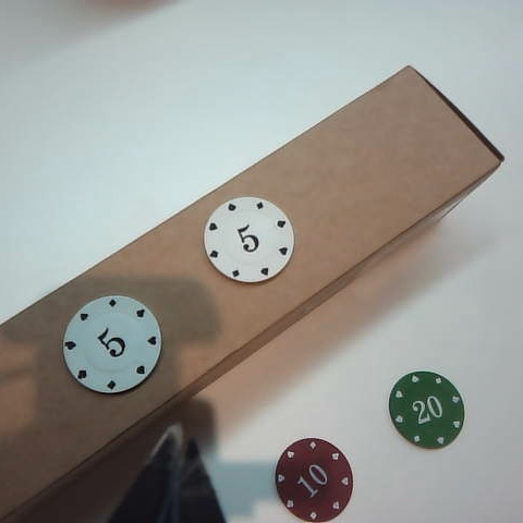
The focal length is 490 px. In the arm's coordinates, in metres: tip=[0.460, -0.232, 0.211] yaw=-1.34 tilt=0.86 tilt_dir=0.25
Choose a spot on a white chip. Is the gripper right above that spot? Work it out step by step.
White chip: at (112, 342)
Going straight down, the gripper lands at: (211, 452)
Offset right in the picture ~ -0.038 m
Offset up in the picture ~ 0.040 m
Picture right, in the arm's axes = (cos(yaw), sin(yaw)) = (cos(-1.34), sin(-1.34)) = (0.229, -0.973)
Picture up, in the arm's axes = (-sin(yaw), cos(yaw)) = (0.973, 0.229)
Move = offset right * picture right + offset up * picture up = -0.038 * (0.229, -0.973) + 0.040 * (0.973, 0.229) = (0.030, 0.046) m
Target = tip + move = (0.460, -0.232) + (0.030, 0.046) = (0.490, -0.186) m
Length of the move = sqrt(0.030**2 + 0.046**2) = 0.055 m
Lined up (within 0.02 m)? 0.055 >= 0.02, so no
